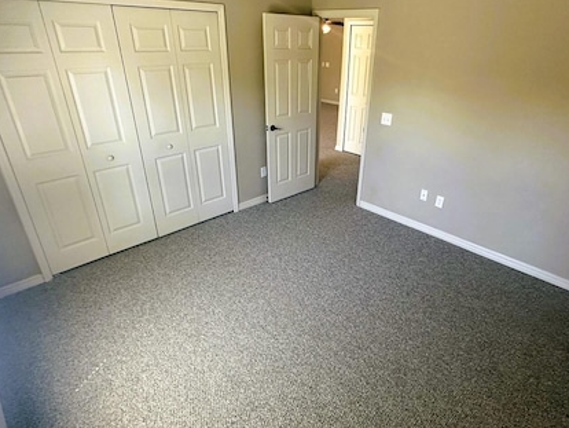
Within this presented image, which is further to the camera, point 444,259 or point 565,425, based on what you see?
point 444,259

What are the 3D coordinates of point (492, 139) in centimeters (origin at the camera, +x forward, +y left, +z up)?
(284, -175, 62)

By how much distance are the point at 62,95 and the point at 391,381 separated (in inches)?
115

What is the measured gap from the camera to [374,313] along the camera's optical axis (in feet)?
8.26

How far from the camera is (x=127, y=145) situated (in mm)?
3080

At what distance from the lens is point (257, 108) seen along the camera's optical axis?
378cm

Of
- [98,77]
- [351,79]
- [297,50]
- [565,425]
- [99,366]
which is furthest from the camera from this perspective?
[351,79]

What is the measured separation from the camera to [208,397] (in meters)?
1.99

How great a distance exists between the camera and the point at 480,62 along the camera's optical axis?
108 inches

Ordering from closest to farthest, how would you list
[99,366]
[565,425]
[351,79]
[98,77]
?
[565,425] → [99,366] → [98,77] → [351,79]

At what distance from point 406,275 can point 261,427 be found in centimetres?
167

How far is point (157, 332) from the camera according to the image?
7.96ft

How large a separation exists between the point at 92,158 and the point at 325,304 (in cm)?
214

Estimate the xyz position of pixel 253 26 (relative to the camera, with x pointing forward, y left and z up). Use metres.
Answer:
(3.45, 0.28, 1.80)

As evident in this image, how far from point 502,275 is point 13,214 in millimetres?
3817

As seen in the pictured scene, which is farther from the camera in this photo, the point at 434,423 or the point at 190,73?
the point at 190,73

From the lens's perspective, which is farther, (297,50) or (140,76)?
(297,50)

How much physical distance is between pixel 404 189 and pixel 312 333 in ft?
6.35

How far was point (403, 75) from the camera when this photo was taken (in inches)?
128

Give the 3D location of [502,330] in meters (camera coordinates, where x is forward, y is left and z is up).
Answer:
(2.32, -1.49, -0.79)

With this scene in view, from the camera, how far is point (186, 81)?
323cm

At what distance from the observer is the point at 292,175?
429cm

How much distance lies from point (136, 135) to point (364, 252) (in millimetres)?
2231
